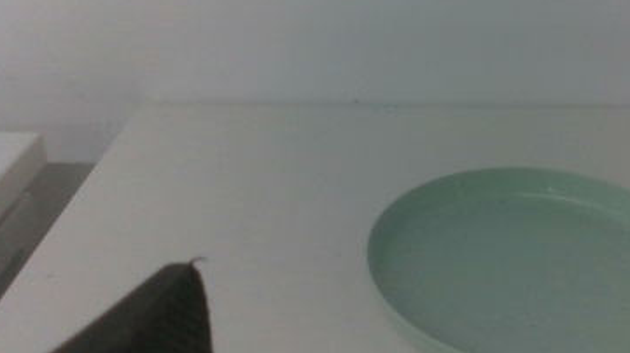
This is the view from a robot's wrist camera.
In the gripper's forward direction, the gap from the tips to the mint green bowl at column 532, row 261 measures 29 cm.
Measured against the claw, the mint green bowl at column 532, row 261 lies right.
